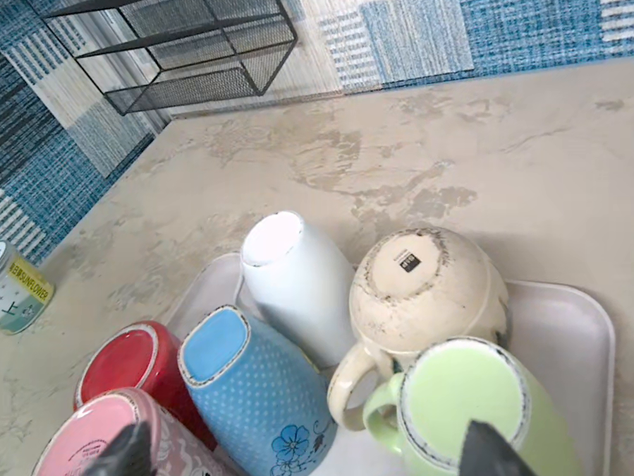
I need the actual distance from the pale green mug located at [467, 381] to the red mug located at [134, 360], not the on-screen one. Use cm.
24.9
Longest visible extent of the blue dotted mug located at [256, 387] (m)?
0.120
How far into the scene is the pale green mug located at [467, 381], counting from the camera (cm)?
21.7
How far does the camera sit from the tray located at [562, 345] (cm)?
31.2
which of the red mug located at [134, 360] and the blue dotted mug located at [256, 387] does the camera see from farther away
red mug
